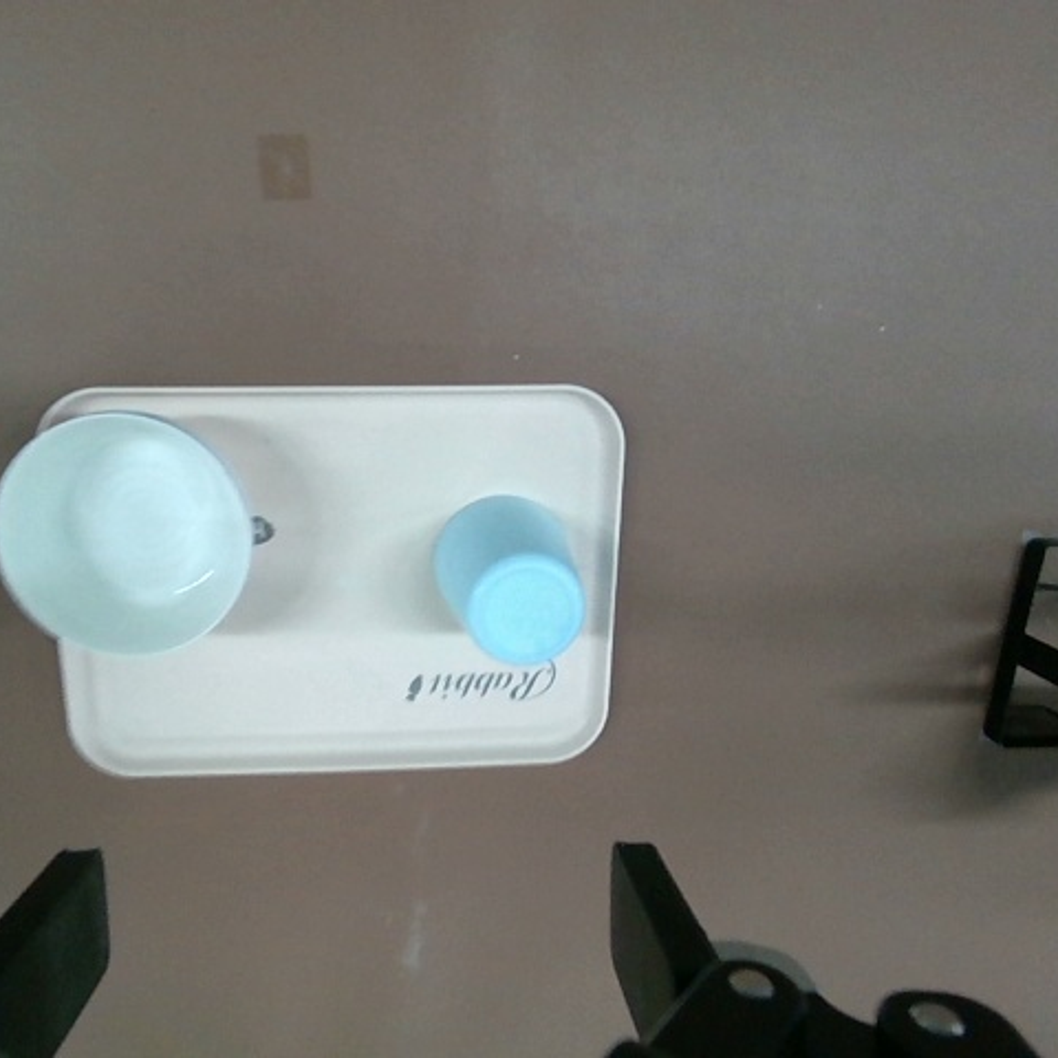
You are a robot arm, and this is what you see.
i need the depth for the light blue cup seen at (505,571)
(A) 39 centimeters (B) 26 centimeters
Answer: (A)
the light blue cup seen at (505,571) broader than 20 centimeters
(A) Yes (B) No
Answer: (B)
